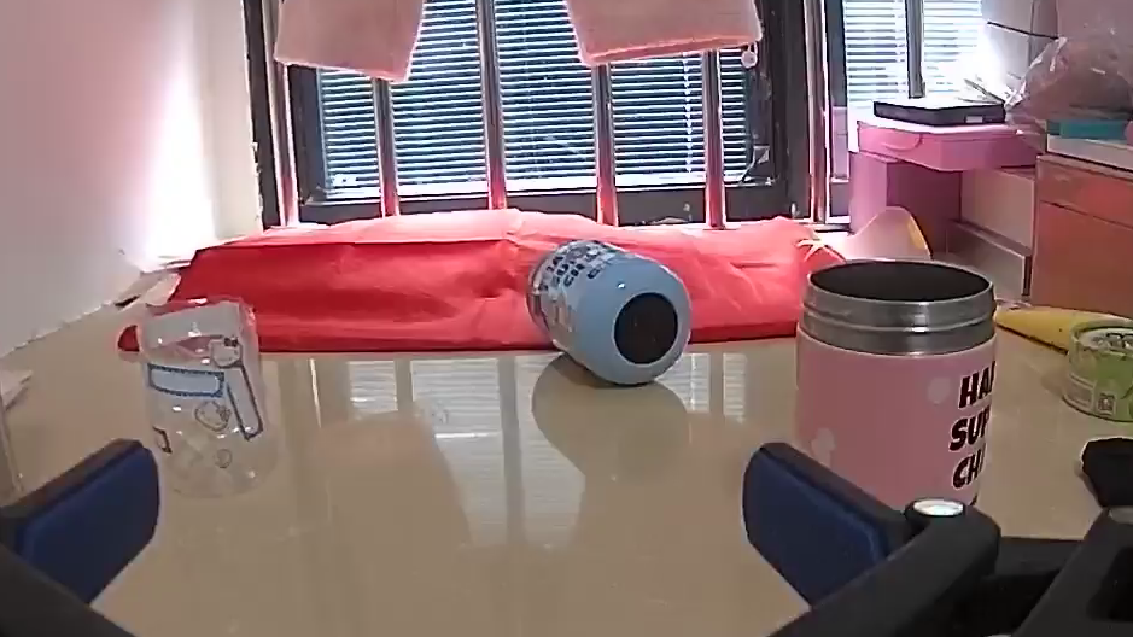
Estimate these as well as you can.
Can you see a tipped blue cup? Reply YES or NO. YES
